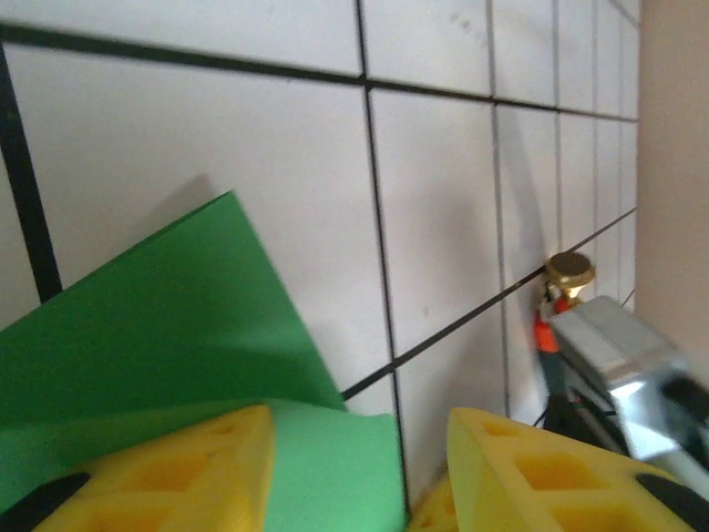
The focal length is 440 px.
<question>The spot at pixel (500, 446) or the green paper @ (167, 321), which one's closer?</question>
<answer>The spot at pixel (500, 446).</answer>
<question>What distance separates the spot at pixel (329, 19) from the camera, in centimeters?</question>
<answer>~13.1 cm.</answer>
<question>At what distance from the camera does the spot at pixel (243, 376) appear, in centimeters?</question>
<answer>~10.9 cm.</answer>
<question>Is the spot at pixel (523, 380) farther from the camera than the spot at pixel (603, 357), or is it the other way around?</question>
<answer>The spot at pixel (523, 380).</answer>
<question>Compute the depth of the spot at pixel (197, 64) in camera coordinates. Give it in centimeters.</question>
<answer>~10.0 cm.</answer>
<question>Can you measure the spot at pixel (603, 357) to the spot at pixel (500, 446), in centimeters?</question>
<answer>~8.5 cm.</answer>
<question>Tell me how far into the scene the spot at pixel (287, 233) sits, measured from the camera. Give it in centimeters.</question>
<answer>~12.3 cm.</answer>
